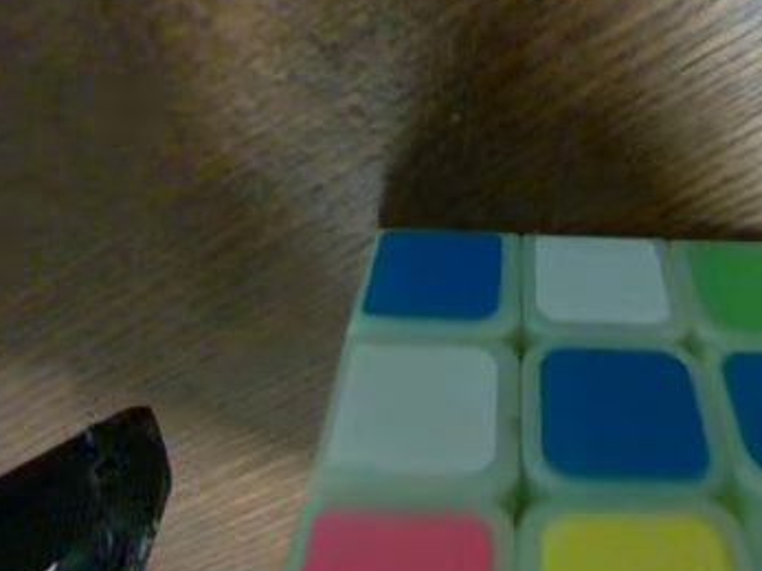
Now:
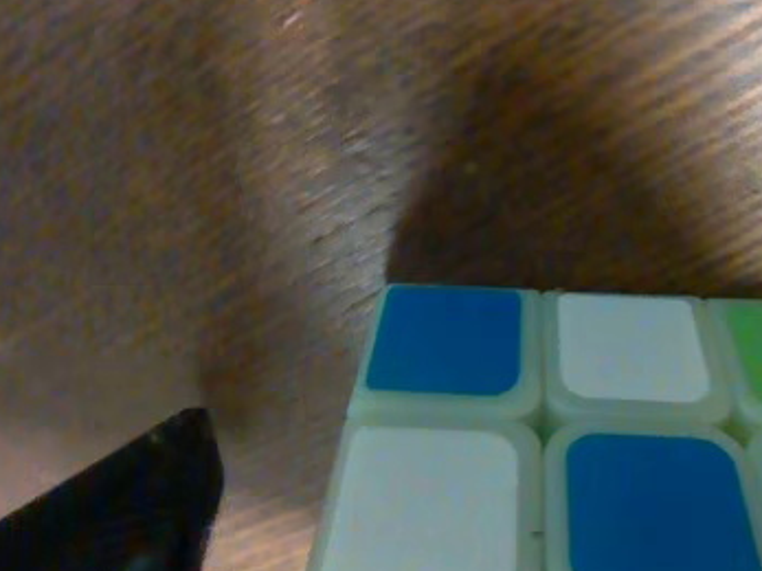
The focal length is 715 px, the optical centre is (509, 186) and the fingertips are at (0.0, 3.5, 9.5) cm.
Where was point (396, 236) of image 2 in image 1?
[388, 184]
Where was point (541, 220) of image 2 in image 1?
[518, 167]
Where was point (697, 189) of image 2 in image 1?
[658, 137]
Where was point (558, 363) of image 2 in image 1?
[534, 293]
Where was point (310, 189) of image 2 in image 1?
[310, 142]
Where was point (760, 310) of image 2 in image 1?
[718, 249]
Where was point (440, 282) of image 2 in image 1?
[429, 226]
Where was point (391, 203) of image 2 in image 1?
[383, 153]
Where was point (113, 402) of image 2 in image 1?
[126, 346]
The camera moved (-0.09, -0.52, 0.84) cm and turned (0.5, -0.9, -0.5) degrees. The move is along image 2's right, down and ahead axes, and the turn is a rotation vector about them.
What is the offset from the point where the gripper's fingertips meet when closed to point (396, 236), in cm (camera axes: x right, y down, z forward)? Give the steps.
In image 1: (388, 184)
Lens distortion: small
With the camera's turn undone = (388, 184) rotated by (-0.5, 0.9, 0.5) degrees = (400, 189)
Parallax in y = 189 - 236 = -47 px
Pixels from centre = 189 - 186 = 3 px
Depth = (focal length × move down - pixels from centre × move ahead) / parallax = (715 × (-0.52) - 3 × 0.84) / (-47) = (-371.8 - 2.52) / (-47) = -374.32 / (-47) = 8.0 cm
Right of the camera = (x - centre x) × depth / focal length = (396 - 509) × 8.0 / 715 = -1.3 cm
Down from the camera = (y - centre y) × depth / focal length = (236 - 186) × 8.0 / 715 = 0.6 cm
From the fingertips = (right, down, depth) - fingertips = (-1.3, 0.6, 8.0) - (0.0, 3.5, 9.5) = (-1.3, -2.9, -1.5) cm
Between the fingers? no
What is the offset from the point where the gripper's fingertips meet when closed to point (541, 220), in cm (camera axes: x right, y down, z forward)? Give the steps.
In image 1: (518, 167)
Lens distortion: small
With the camera's turn undone = (518, 167) rotated by (-0.5, 0.9, 0.5) degrees = (529, 173)
Parallax in y = 173 - 220 = -47 px
Pixels from centre = 173 - 186 = -13 px
Depth = (focal length × move down - pixels from centre × move ahead) / parallax = (715 × (-0.52) - (-13) × 0.84) / (-47) = (-371.8 - (-10.92)) / (-47) = -360.88 / (-47) = 7.7 cm
Right of the camera = (x - centre x) × depth / focal length = (541 - 509) × 7.7 / 715 = 0.3 cm
Down from the camera = (y - centre y) × depth / focal length = (220 - 186) × 7.7 / 715 = 0.4 cm
From the fingertips = (right, down, depth) - fingertips = (0.3, 0.4, 7.7) - (0.0, 3.5, 9.5) = (0.3, -3.1, -1.8) cm
Between the fingers? no
